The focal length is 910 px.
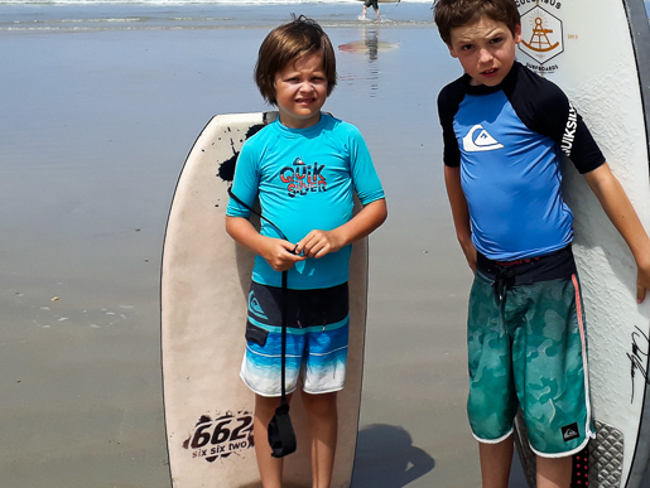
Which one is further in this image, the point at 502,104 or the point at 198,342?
the point at 198,342

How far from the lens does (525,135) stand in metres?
2.37

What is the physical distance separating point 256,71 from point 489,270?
85cm

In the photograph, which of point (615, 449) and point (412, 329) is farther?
point (412, 329)

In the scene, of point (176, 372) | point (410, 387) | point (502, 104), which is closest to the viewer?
point (502, 104)

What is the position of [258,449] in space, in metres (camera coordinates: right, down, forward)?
(-0.20, 0.61, 2.78)

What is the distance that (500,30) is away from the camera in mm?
2324

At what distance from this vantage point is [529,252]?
7.96ft

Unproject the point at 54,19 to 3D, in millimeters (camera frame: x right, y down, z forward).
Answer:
(-6009, -4992, 19793)

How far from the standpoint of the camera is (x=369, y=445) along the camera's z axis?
327 centimetres

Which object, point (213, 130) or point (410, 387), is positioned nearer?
point (213, 130)

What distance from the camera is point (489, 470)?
2644mm

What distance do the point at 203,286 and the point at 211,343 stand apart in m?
0.18

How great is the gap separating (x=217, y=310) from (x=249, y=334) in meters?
0.23

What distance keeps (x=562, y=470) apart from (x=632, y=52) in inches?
44.7

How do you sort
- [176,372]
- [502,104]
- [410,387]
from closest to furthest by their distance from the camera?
[502,104] → [176,372] → [410,387]

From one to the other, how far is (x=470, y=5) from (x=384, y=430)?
1658 millimetres

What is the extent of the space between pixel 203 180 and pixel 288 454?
859 millimetres

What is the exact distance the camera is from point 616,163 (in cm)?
251

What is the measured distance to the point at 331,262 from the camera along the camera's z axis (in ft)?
8.48

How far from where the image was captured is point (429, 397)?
3565 millimetres

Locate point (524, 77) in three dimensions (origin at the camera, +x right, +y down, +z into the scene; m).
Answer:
(0.52, -0.44, 2.38)

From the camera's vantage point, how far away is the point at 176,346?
9.39ft
